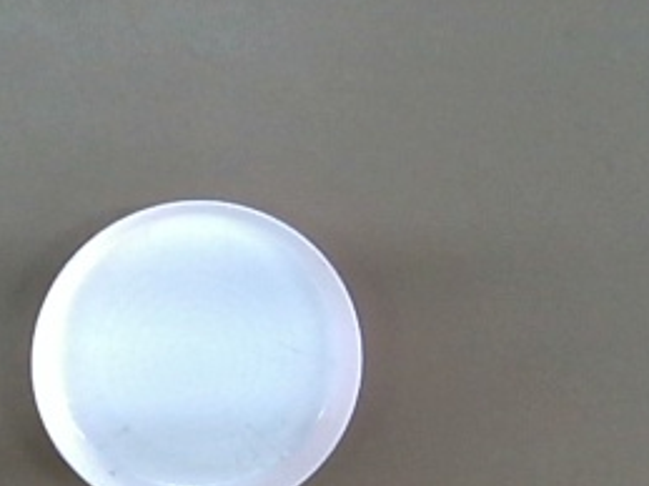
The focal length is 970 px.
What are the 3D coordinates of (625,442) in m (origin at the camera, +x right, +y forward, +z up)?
(0.179, 0.609, -0.121)

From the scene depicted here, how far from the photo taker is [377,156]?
558mm

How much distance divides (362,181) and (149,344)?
0.15 m

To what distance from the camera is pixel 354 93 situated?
21.71 inches

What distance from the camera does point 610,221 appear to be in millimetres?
588

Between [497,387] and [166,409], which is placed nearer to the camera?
[166,409]

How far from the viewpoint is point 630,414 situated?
607mm

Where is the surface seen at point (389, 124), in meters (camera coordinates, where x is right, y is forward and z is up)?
(0.034, 0.557, 0.064)

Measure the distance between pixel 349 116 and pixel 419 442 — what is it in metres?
0.19

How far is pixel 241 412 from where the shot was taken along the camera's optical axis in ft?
1.83

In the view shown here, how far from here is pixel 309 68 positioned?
54.5 cm

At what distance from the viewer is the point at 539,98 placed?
1.874 ft

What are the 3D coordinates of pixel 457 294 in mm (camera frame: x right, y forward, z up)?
(74, 577, -31)

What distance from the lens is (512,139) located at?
571mm

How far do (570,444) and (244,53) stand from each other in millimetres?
300

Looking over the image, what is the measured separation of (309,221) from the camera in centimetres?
55.5

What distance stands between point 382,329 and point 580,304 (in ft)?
0.38

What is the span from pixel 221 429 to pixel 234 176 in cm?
14.5

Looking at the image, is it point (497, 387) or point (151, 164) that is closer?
point (151, 164)

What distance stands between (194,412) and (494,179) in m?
0.21
